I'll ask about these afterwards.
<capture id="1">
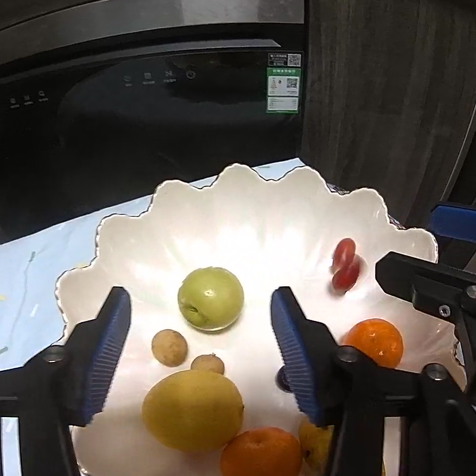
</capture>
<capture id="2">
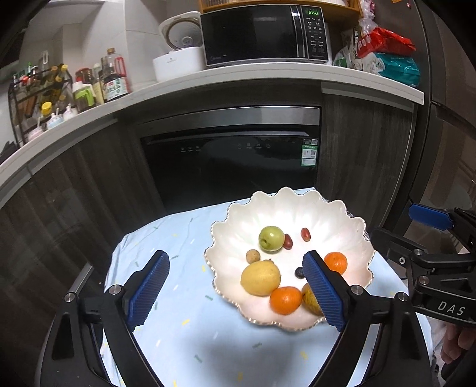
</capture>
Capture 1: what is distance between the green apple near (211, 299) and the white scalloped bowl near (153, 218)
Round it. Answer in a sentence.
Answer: Taking depth into account, the green apple near (211, 299) and the white scalloped bowl near (153, 218) are 9 cm apart.
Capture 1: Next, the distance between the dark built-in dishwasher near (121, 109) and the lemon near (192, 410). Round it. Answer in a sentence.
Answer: Measured point to point, the dark built-in dishwasher near (121, 109) and the lemon near (192, 410) are 38 cm apart.
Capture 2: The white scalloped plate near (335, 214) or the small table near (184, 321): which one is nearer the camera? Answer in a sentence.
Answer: The nearer to the camera, of the white scalloped plate near (335, 214) and the small table near (184, 321), is the small table.
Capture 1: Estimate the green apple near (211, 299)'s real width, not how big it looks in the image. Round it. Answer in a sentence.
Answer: For the green apple near (211, 299), the width is 5 cm.
